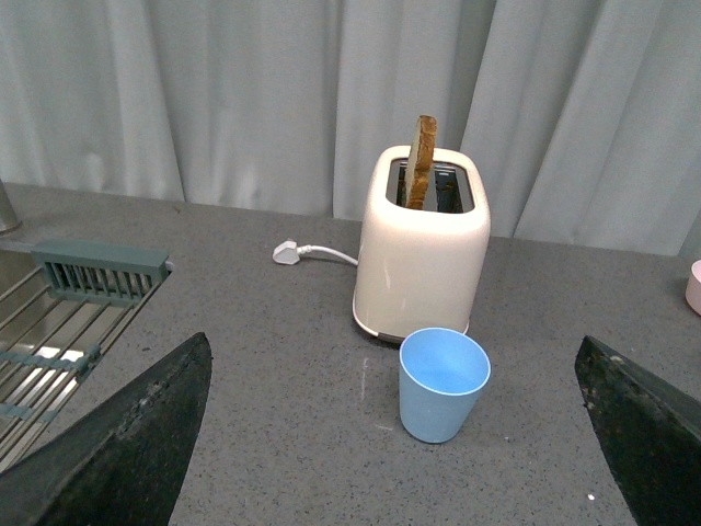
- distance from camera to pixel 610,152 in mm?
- 632 millimeters
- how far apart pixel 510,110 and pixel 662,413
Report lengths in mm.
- 616 millimeters
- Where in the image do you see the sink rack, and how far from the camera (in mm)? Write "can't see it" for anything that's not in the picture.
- 67,318, 595 millimeters
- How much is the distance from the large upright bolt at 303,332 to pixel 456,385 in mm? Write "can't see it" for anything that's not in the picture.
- can't see it
